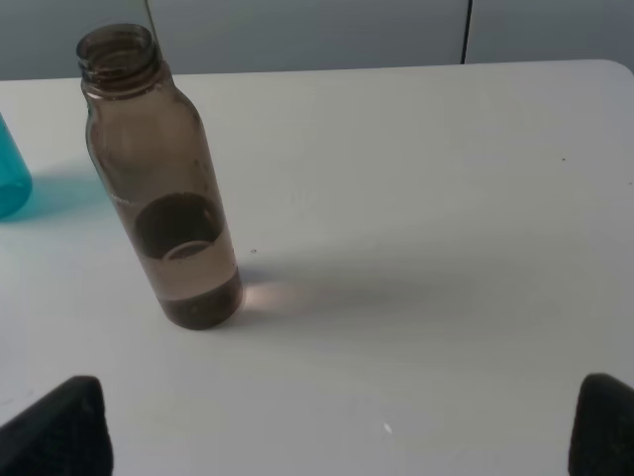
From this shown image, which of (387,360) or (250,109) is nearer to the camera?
(387,360)

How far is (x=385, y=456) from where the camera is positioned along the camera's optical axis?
0.353 meters

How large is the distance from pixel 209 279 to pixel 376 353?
0.123m

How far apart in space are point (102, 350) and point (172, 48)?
45.8 cm

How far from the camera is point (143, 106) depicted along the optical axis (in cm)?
30.0

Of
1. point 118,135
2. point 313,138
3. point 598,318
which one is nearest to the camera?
point 118,135

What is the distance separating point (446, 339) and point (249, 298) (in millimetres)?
145

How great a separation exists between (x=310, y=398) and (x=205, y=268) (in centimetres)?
10.7

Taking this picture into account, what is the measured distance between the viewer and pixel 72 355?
0.421 m

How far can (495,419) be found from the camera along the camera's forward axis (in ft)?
1.198

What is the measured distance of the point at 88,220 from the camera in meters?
0.517

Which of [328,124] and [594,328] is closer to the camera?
[594,328]

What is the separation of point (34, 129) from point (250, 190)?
0.251 meters

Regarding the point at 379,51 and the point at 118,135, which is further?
the point at 379,51

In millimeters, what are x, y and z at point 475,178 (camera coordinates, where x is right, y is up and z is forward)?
(135, 54, 504)

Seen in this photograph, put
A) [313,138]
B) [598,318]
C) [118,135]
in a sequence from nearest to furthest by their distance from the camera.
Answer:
[118,135] → [598,318] → [313,138]

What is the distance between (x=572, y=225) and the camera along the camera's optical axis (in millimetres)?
463

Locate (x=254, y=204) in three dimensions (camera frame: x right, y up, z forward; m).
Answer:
(-0.052, 0.032, 0.511)

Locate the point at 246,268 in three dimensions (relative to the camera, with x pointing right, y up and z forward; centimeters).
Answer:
(-5.3, -2.0, 46.3)

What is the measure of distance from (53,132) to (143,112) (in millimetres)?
352

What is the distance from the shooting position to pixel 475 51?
0.700 meters

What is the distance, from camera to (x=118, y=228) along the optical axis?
1.663 ft

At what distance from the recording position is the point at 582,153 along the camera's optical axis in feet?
1.689
